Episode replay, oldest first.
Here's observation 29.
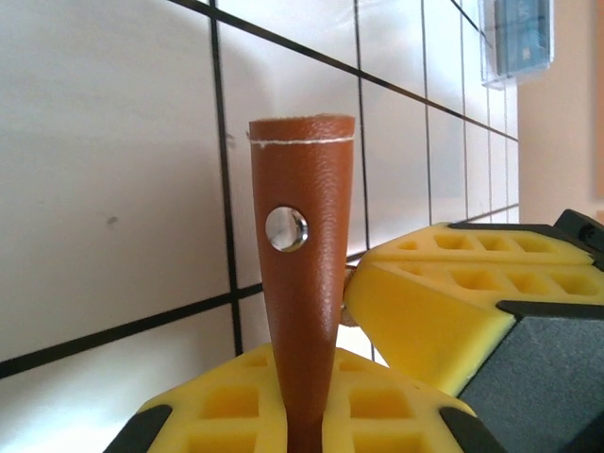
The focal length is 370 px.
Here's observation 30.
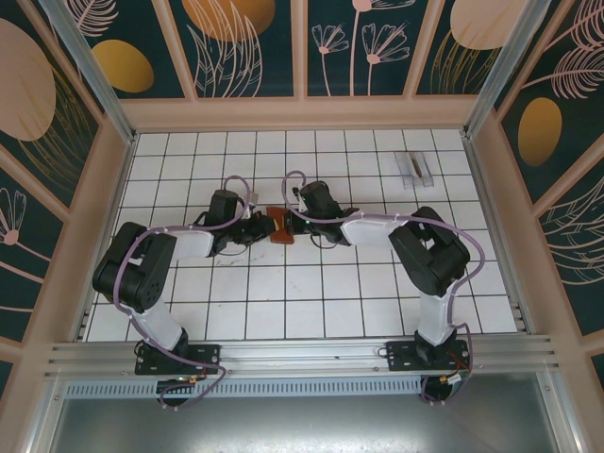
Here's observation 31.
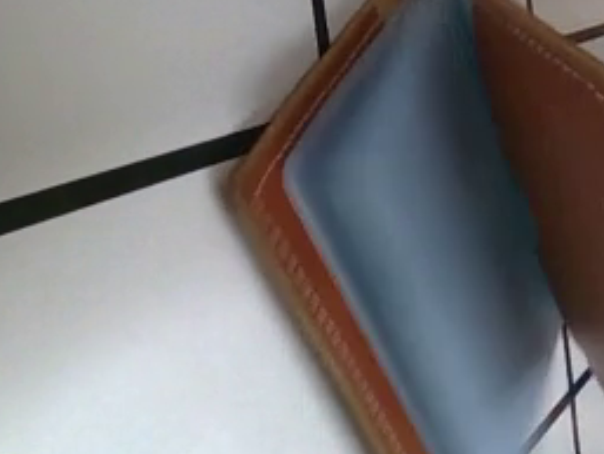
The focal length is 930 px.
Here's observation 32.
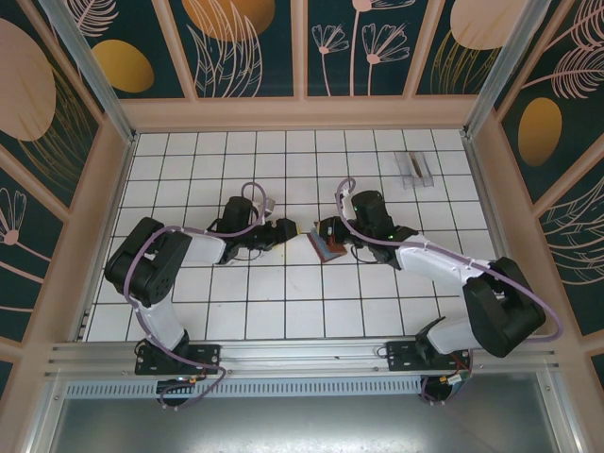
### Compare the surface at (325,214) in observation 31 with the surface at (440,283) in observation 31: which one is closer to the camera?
The surface at (325,214) in observation 31.

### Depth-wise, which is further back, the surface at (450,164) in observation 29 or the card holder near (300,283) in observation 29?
The surface at (450,164) in observation 29.

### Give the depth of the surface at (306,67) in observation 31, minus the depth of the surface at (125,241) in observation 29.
2.4 inches.

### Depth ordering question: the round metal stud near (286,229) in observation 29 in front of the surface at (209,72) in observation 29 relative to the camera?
Yes.

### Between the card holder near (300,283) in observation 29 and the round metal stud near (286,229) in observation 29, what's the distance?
0.3 inches.

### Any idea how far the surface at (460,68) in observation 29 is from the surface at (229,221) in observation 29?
12.5 inches.

